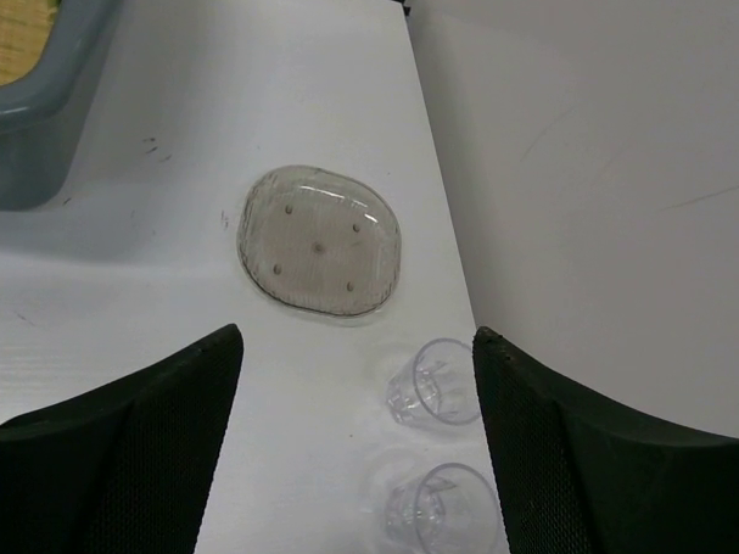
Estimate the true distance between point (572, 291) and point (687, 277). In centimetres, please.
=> 9.4
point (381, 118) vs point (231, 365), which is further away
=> point (381, 118)
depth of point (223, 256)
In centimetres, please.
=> 39.5
